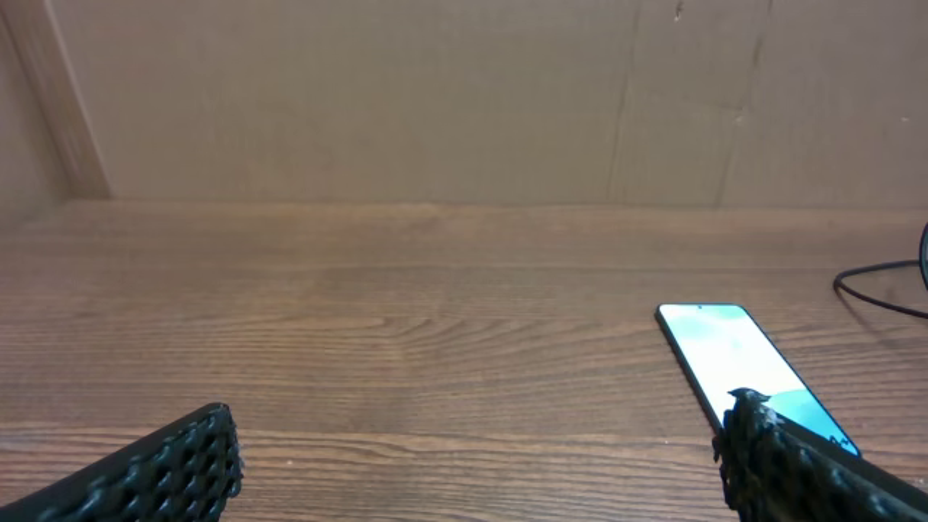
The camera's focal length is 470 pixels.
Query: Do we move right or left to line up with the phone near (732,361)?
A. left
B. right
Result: B
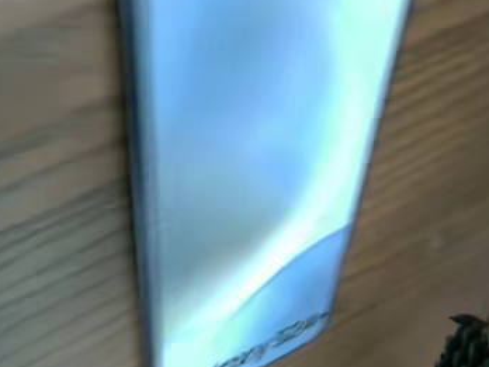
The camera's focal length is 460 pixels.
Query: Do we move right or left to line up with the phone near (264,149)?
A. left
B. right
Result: B
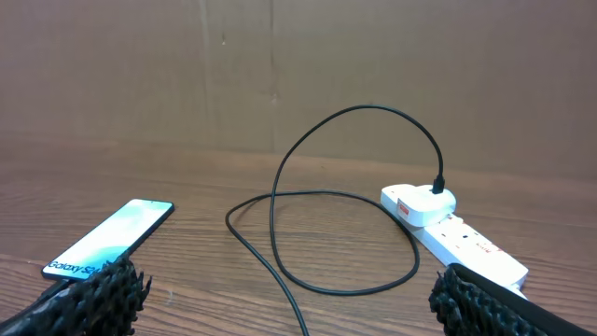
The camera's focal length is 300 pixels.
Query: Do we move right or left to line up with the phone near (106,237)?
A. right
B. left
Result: B
